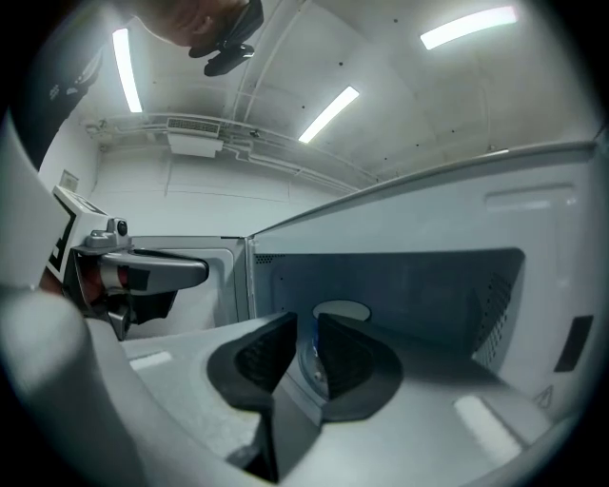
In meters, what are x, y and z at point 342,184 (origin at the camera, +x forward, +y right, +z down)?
(3.797, 1.020, -1.634)

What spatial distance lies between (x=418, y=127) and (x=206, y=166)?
5.040 m

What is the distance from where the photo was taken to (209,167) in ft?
8.304

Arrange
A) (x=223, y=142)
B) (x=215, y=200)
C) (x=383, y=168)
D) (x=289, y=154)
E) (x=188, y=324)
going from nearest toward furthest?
(x=188, y=324), (x=223, y=142), (x=215, y=200), (x=289, y=154), (x=383, y=168)

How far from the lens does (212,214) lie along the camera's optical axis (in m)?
2.571

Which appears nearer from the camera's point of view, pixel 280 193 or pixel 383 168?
pixel 280 193

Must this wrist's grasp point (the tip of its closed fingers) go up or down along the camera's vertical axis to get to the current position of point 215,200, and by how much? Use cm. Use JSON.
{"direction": "up", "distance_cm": 91.8}

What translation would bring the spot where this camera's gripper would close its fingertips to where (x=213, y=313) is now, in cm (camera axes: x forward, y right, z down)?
(10.8, -15.6, 7.3)

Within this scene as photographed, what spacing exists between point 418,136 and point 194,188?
552.2cm

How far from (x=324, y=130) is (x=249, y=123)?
1749 millimetres

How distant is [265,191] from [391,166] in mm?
4467

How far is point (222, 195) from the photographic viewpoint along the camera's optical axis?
267.7cm

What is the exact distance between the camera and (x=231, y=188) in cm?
278.6

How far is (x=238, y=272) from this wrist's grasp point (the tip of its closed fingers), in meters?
0.167

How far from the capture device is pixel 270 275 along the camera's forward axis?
0.866 feet

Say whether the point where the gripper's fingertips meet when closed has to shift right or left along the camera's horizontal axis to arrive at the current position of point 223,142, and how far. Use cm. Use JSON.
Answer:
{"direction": "left", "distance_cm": 148.5}

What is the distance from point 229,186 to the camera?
2.766m

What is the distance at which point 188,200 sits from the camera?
2319mm

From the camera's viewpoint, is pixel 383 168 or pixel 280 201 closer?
pixel 280 201

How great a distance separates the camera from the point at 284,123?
104.13 inches

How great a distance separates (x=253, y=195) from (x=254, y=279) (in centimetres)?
320.8

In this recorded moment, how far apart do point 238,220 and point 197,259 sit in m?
2.963

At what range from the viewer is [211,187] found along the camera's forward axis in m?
2.563

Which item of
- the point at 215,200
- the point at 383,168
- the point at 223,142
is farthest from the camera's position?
the point at 383,168

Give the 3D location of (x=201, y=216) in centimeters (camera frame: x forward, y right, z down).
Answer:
(245.2, -205.2, -51.3)

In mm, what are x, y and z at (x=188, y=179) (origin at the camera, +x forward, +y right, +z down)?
(2306, -2360, -1280)

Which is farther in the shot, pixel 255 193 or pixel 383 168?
pixel 383 168
